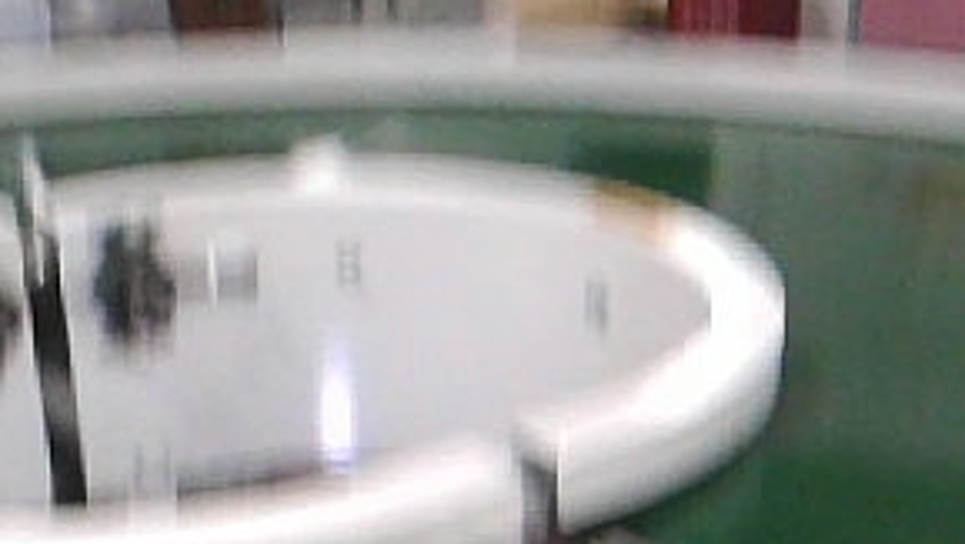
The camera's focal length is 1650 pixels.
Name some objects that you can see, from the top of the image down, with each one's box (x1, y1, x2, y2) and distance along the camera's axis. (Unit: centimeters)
1. black plastic part: [93, 224, 177, 347]; 115.3 cm
2. black plastic part: [27, 234, 87, 504]; 113.1 cm

